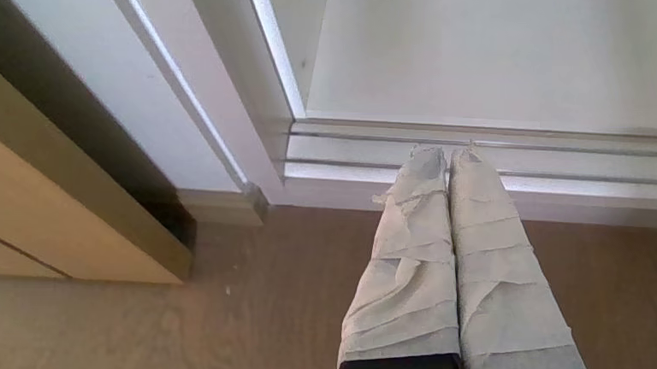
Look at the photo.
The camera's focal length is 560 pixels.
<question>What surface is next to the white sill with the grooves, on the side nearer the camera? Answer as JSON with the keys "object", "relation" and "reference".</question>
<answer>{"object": "brown floor", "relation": "next to", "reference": "white grooved sill"}</answer>
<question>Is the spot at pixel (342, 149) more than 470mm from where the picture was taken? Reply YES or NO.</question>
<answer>YES</answer>
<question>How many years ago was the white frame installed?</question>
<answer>Can't tell from the photo.</answer>
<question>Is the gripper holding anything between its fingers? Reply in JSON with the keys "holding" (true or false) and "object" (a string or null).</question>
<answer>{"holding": false, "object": null}</answer>
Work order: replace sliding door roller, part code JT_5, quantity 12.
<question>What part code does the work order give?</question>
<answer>JT_5</answer>
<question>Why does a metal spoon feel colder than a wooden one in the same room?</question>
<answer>Metal conducts heat away from your hand faster than wood does.</answer>
